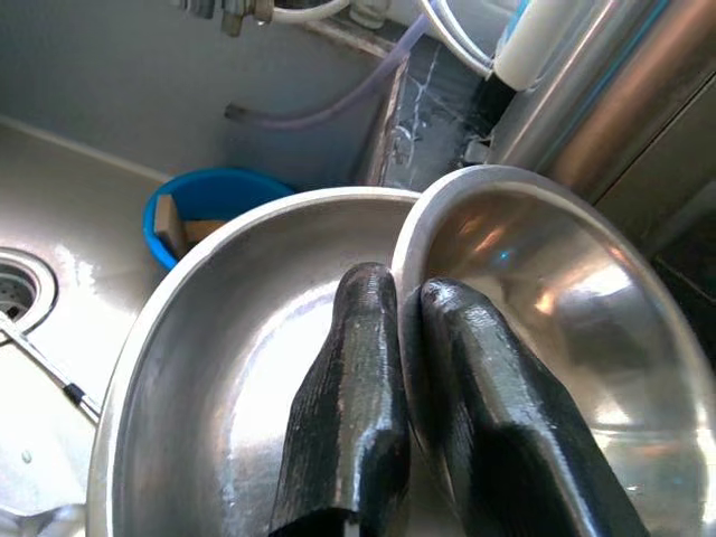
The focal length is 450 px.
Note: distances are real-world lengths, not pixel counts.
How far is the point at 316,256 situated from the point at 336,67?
279 millimetres

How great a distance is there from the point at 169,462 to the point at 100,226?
419 millimetres

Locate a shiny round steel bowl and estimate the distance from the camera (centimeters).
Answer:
(559,303), 16.7 centimeters

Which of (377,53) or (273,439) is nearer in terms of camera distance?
(273,439)

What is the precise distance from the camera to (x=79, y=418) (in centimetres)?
33.0

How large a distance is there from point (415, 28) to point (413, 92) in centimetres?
7.6

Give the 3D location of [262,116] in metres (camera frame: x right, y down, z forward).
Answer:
(-0.091, -0.143, 0.431)

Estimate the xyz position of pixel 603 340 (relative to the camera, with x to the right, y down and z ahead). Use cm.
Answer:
(8.9, 2.7, 15.9)

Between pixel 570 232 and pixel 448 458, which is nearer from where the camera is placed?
pixel 448 458

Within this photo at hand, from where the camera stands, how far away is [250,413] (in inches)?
4.90

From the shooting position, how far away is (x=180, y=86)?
0.43m

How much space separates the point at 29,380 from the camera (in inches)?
13.28

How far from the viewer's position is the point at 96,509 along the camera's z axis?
8.1 cm

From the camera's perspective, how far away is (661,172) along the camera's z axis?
192 mm

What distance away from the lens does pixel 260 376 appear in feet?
0.43

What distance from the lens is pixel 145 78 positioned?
0.43 metres

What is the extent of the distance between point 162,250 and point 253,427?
0.31m

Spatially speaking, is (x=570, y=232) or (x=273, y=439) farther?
(x=570, y=232)
